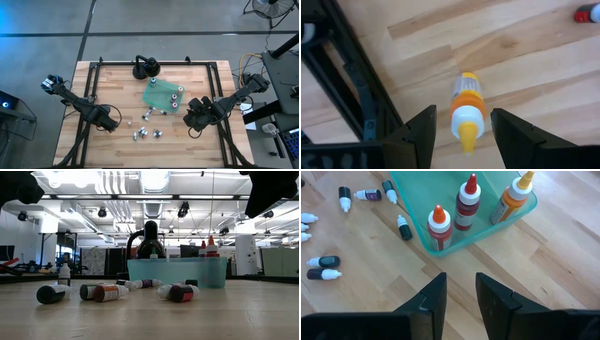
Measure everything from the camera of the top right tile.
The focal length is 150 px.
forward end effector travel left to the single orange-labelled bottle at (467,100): 0.019 m
